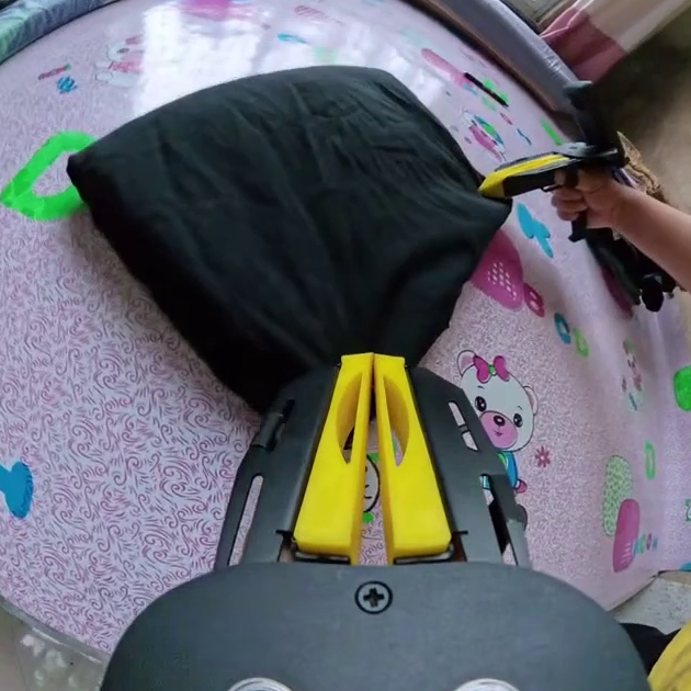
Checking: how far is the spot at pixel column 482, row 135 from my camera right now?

0.439 metres

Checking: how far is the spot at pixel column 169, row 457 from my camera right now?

0.146 metres

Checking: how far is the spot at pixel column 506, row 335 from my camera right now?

0.288 metres

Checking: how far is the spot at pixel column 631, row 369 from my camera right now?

0.453 metres

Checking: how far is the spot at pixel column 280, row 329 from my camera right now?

0.163 metres

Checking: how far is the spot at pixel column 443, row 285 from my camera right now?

0.207 metres

